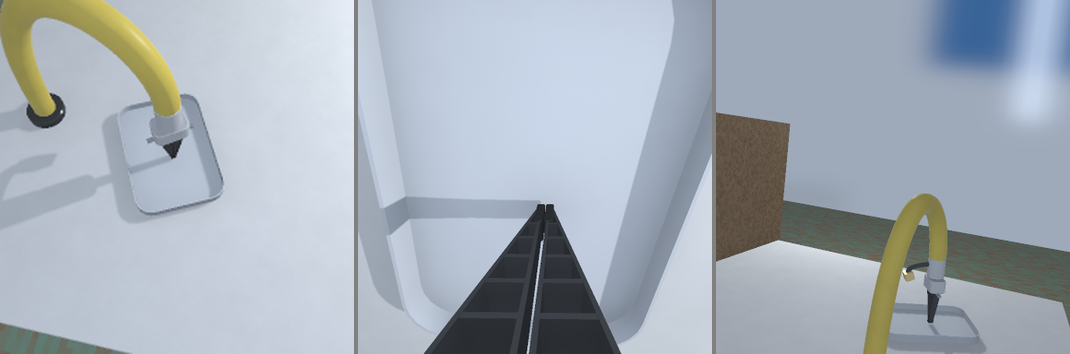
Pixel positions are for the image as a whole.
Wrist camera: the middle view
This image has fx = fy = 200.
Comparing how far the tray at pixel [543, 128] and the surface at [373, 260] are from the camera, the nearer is the tray at pixel [543, 128].
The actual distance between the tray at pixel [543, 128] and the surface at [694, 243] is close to 15 cm.
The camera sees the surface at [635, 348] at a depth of 20 cm.
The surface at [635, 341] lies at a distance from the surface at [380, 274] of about 25 cm.
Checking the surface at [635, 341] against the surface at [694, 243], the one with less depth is the surface at [694, 243].
